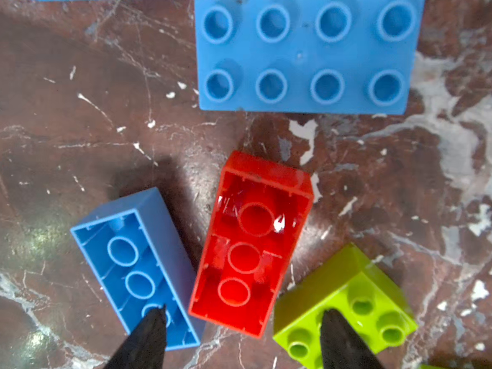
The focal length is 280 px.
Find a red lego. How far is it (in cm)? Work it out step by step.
Position in the image: (265, 197)
Opposite edges: (208, 230), (290, 258)
Size in pixels = sqrt((290 - 208)^2 + (258 - 230)^2) = 87 px
Physical size ≈ 3.2 cm
Distance from the camera = focal length * physical size / size in pixels = 280 * 3.2 / 87 = 10.3 cm
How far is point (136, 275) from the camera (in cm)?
12.4
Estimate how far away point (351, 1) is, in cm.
7.8
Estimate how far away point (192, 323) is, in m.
0.121
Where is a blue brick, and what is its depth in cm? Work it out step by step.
Position in the image: (128, 239)
Opposite edges: (107, 294), (188, 258)
Size in pixels = sqrt((188 - 107)^2 + (294 - 258)^2) = 89 px
Physical size ≈ 3.7 cm
Distance from the camera = focal length * physical size / size in pixels = 280 * 3.7 / 89 = 11.6 cm
